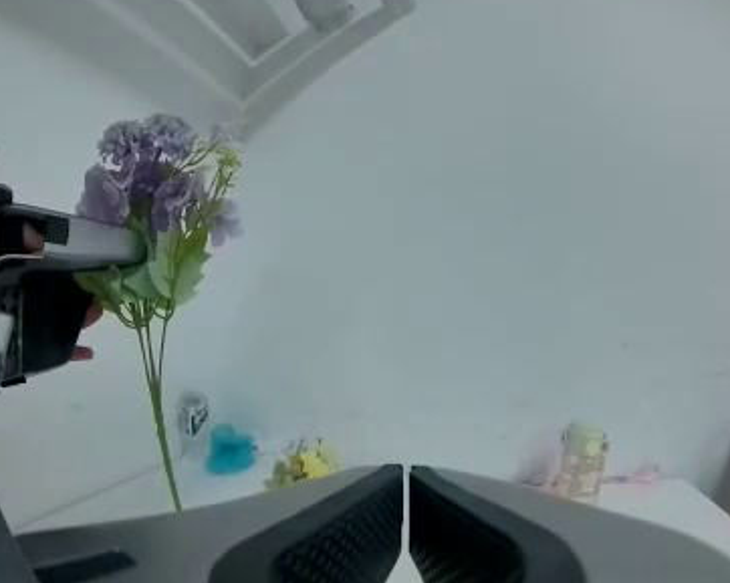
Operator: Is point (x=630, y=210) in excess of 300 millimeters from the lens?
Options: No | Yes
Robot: Yes
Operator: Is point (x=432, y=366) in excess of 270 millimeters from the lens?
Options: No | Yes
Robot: Yes
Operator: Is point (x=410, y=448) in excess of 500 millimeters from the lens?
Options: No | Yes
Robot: Yes
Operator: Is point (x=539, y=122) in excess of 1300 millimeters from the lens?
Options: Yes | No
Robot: No
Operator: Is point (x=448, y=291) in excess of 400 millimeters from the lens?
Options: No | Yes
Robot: Yes
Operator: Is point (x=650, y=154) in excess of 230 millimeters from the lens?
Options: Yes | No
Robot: Yes
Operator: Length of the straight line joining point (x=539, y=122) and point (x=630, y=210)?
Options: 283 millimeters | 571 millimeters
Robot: 283 millimeters
